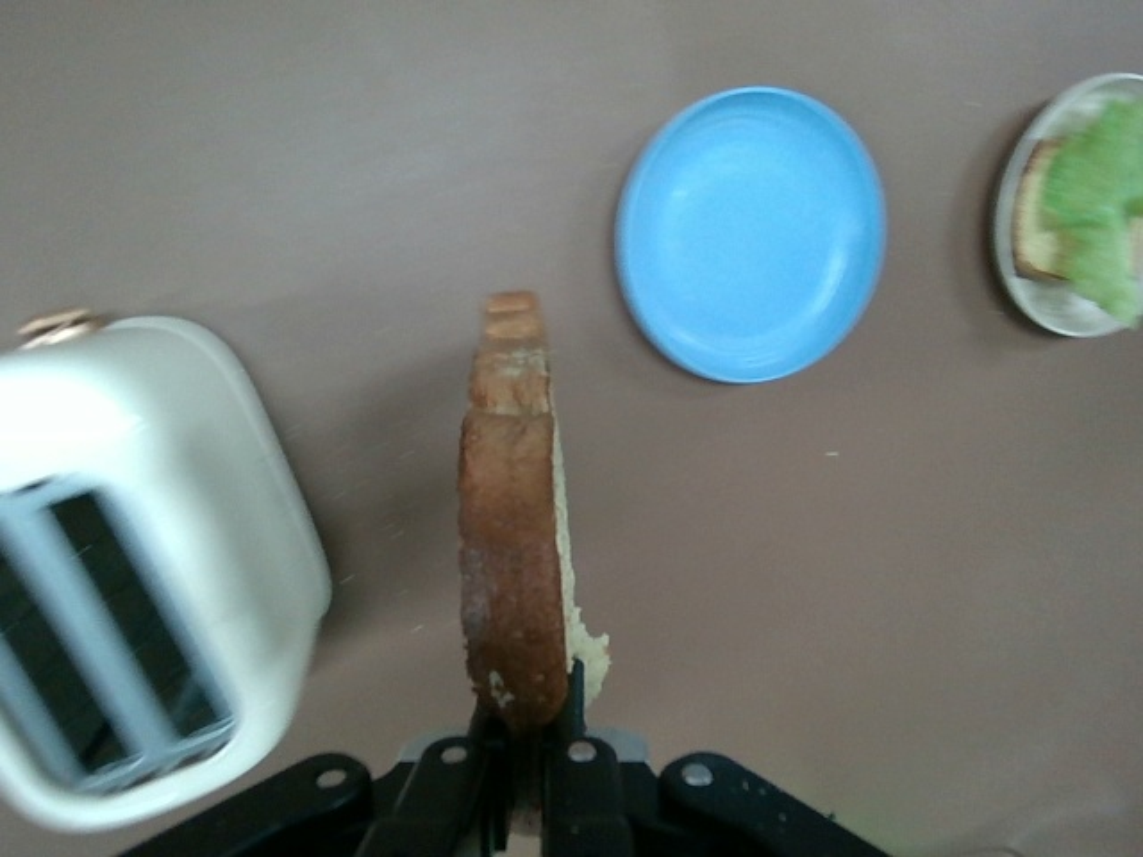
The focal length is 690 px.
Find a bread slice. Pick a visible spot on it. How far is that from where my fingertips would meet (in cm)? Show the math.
Where the fingertips would meet: at (534, 697), depth ≈ 16.4 cm
Bread slice: at (525, 632), depth ≈ 12.3 cm
Ahead = object depth - fingertip depth = 12.3 - 16.4 = -4.1 cm
Right of the fingertips ≈ 0.1 cm
Down from the fingertips ≈ -2.7 cm
Straight-line distance = √(ahead² + right² + down²) = √((-4.1)² + 0.1² + (-2.7)²) = 4.9 cm
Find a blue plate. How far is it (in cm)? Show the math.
Pixel: (752, 209)
Edge pixels: (750, 88), (750, 381)
Size in pixels = 381 - 88 = 293 px
Real size ≈ 19.9 cm
Distance = focal length · real size / size in pixels = 690 · 19.9 / 293 = 46.9 cm
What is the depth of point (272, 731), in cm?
33.6
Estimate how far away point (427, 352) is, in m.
0.467
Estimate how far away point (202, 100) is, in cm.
40.2
